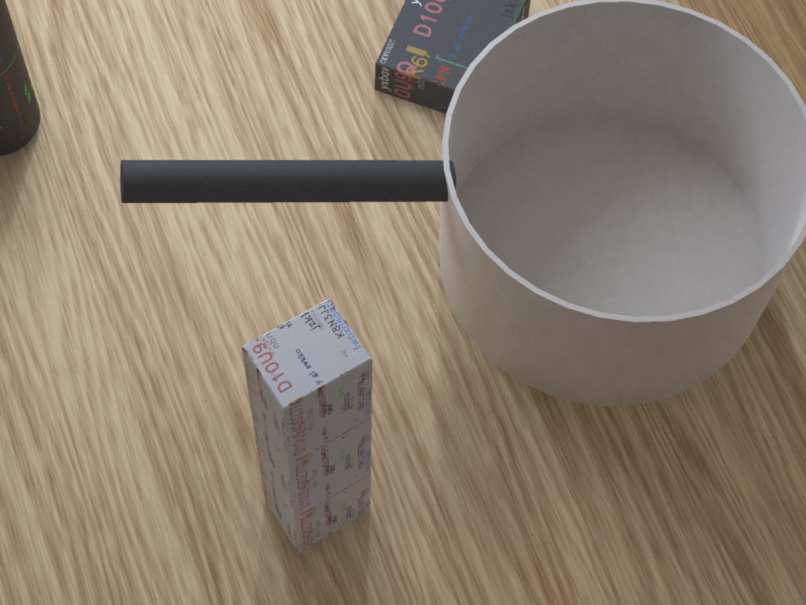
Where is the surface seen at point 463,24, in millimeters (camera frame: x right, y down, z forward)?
(37, -169, 1014)

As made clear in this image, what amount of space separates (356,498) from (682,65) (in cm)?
31.3

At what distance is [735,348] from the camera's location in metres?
0.933

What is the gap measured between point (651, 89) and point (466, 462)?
0.824ft

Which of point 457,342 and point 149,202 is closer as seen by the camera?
point 149,202

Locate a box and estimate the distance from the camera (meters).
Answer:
(312,422), 0.747 meters

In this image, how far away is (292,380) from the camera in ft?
2.366

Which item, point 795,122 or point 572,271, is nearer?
point 795,122

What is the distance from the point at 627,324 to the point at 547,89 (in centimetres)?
20.3

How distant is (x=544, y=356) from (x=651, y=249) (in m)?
0.122

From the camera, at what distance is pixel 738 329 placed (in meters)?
0.891

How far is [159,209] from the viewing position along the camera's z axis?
98.6 cm

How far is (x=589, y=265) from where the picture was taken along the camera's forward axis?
0.971 m

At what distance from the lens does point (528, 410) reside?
3.063ft

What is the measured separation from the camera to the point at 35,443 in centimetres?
91.8

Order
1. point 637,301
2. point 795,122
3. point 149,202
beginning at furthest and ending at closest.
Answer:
point 637,301 → point 795,122 → point 149,202

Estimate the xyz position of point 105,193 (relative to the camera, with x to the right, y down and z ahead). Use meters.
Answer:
(-0.177, -0.065, 0.990)

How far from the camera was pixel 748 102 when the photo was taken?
3.083 ft
